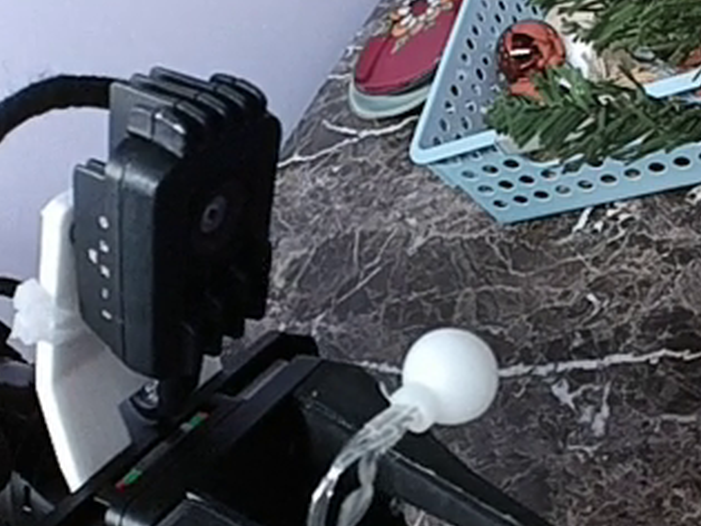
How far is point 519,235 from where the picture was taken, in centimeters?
Depth: 46 cm.
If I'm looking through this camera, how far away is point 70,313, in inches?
Around 6 in.
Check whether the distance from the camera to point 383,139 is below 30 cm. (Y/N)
N
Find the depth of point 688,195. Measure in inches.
About 15 in from the camera.
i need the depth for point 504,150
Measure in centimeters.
Point 504,150 sits about 38 cm away.
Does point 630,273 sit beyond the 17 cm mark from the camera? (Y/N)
Y
